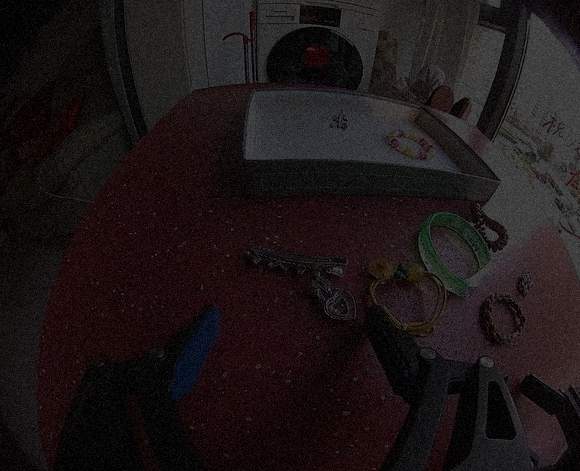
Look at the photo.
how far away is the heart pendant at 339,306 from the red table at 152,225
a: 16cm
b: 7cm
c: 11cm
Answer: a
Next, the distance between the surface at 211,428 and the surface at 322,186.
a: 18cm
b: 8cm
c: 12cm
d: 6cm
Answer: a
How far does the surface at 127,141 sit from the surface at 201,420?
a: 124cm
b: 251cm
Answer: a
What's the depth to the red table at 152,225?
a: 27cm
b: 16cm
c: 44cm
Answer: b
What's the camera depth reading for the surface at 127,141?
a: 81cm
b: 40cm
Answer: a
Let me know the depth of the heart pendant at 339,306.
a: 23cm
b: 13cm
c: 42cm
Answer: b
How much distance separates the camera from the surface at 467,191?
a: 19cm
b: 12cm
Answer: a
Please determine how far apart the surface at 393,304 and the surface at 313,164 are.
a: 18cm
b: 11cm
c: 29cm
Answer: b
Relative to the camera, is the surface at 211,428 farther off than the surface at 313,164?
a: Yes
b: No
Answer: b
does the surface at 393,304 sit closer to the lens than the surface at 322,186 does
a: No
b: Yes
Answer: b
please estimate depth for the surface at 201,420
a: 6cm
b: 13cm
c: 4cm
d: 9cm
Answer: d
